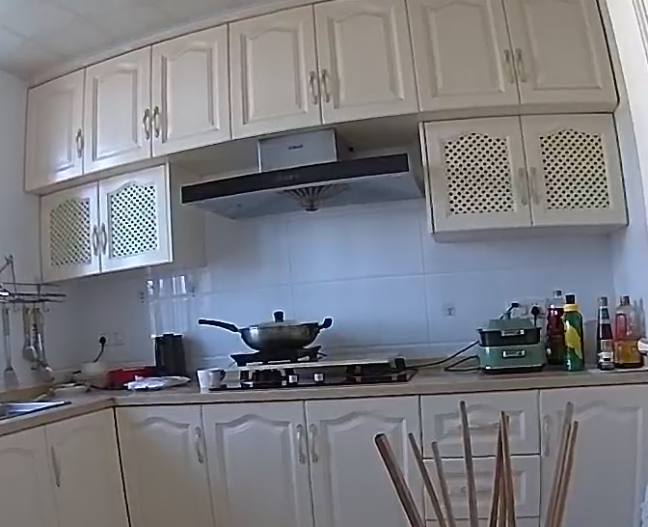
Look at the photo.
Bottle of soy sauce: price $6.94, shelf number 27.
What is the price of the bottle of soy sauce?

The bottle of soy sauce costs $6.94.

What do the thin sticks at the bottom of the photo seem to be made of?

They seem to be made of wood.

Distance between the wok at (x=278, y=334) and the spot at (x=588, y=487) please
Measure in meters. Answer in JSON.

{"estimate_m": 1.27}

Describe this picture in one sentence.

It shows a kitchen with cream cabinets, a range hood above a stove with a lidded pan on it, bottles on the right of the counter, and several wooden sticks in the foreground.

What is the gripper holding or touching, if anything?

No gripper is clearly visible.

